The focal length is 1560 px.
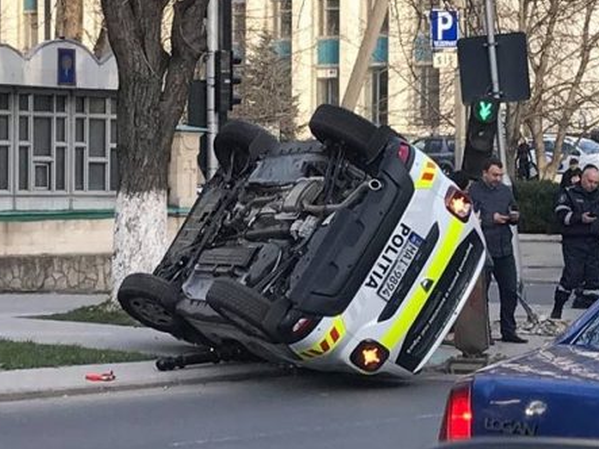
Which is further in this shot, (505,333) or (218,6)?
(218,6)

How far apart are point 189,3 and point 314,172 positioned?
17.7 ft

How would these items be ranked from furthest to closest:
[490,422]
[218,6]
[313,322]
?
[218,6] → [313,322] → [490,422]

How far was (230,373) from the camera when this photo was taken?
13.6 metres

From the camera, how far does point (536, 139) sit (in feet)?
124

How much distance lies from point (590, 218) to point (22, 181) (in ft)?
36.4

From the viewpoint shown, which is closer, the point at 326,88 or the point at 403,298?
the point at 403,298

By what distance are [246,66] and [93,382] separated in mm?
42313

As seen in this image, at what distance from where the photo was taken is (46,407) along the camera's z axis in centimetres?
1199

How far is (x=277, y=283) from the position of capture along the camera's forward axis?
12139 mm

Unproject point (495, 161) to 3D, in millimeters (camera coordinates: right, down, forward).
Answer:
(2001, -642, 15952)

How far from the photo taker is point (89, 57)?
83.5 ft

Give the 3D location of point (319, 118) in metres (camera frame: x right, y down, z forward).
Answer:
(0.16, -0.84, 12.30)

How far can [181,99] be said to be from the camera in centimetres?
1810

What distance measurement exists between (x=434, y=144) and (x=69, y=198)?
23.0 metres

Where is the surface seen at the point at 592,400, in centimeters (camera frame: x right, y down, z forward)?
(76, 46, 404)

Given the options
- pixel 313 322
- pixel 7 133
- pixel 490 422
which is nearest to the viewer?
pixel 490 422

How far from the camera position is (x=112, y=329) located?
16847mm

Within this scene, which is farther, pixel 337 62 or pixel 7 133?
pixel 337 62

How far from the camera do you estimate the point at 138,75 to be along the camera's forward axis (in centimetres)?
1784

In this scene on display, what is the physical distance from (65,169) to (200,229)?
12363 millimetres

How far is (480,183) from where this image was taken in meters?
15.7

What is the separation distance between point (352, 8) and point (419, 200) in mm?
49806
